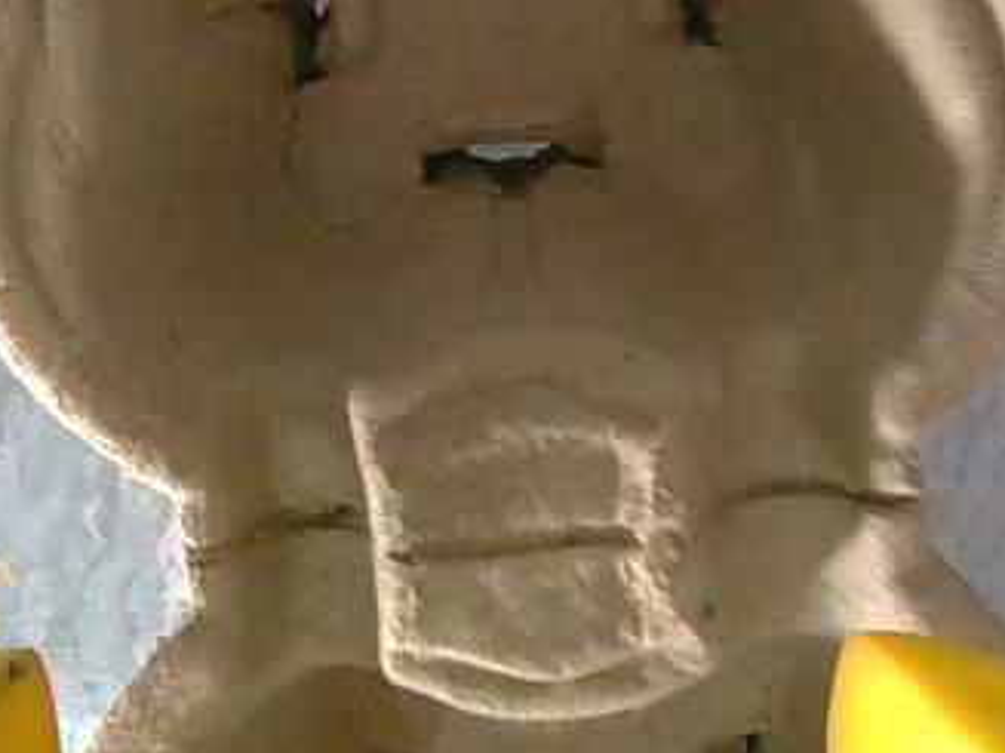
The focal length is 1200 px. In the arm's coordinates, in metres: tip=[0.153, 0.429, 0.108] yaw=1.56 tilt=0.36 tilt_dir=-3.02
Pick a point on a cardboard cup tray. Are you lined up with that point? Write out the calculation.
Cardboard cup tray: at (487, 121)
Where the gripper would land: (455, 571)
Error right in the image: about 0.004 m
Error up in the image: about 0.046 m
Image right, in the arm's axes = (cos(yaw), sin(yaw)) = (cos(1.56), sin(1.56)) = (0.011, 1.000)
Image up, in the arm's axes = (-sin(yaw), cos(yaw)) = (-1.000, 0.011)
Move = error right * image right + error up * image up = 0.004 * (0.011, 1.000) + 0.046 * (-1.000, 0.011) = (-0.046, 0.005) m
New position = tip + move = (0.153, 0.429) + (-0.046, 0.005) = (0.107, 0.434) m
Length of the move = sqrt((-0.046)^2 + 0.005^2) = 0.046 m
Lined up (within 0.02 m)? 0.046 >= 0.02, so no
